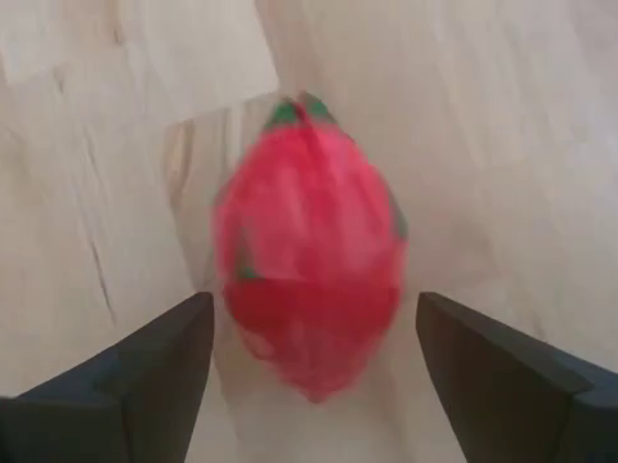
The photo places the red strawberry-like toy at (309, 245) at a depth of 91 millimeters.
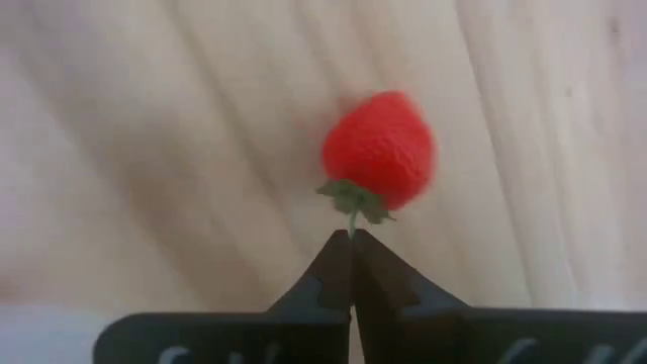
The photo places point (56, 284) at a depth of 124 millimeters.
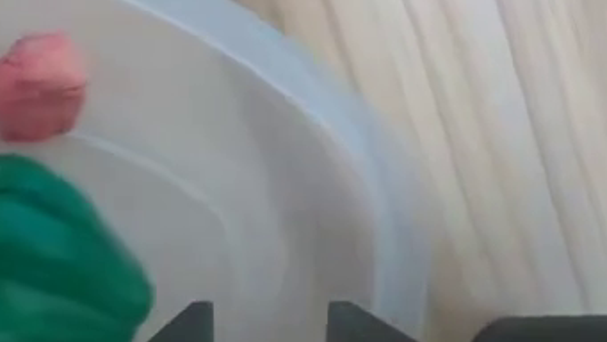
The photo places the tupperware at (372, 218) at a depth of 229 millimeters.
